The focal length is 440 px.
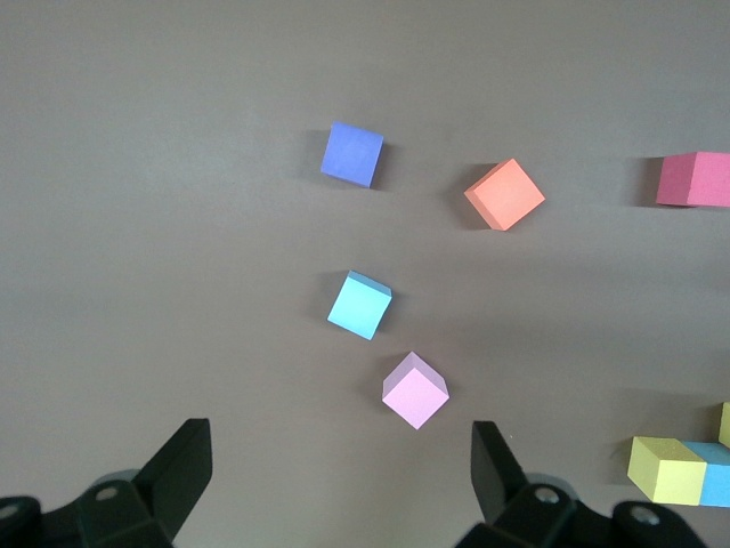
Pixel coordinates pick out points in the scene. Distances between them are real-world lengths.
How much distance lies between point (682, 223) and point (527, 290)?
0.723ft

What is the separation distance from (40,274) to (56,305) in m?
0.047

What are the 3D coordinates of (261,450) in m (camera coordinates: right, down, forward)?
(-0.156, 0.250, 0.642)

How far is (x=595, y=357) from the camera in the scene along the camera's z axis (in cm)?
61.2

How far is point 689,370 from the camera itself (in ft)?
2.012

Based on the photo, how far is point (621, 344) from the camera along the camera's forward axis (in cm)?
60.8

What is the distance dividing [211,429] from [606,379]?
22.32 inches

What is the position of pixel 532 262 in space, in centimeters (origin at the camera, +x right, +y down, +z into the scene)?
(21.9, -2.2, 59.1)

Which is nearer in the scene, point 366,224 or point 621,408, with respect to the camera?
point 366,224

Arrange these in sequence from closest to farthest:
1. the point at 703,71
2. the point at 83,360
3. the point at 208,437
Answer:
the point at 208,437
the point at 703,71
the point at 83,360

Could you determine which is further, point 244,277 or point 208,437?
point 244,277

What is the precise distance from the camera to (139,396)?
24.82 inches

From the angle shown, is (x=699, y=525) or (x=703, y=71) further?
(x=699, y=525)

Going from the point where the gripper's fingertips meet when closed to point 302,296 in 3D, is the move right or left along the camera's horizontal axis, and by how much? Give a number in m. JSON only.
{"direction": "left", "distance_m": 0.079}

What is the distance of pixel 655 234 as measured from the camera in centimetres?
58.3

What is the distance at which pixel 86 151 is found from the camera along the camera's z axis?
0.575m

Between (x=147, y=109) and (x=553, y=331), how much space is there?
61.5 cm

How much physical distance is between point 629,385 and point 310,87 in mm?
593

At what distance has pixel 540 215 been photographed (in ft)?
1.905

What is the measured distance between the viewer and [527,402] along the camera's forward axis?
62.4 centimetres

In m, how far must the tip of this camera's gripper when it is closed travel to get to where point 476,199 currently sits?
0.424

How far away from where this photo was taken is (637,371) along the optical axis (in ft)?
2.016

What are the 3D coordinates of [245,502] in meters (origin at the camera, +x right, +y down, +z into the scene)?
(-0.183, 0.335, 0.656)

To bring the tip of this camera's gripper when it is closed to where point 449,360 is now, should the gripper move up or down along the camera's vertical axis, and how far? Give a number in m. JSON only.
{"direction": "down", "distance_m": 0.051}

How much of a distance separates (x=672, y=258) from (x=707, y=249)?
0.047 meters

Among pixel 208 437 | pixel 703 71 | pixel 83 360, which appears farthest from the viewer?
pixel 83 360

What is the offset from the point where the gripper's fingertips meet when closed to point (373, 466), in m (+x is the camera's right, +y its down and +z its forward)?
(0.018, 0.211, 0.479)
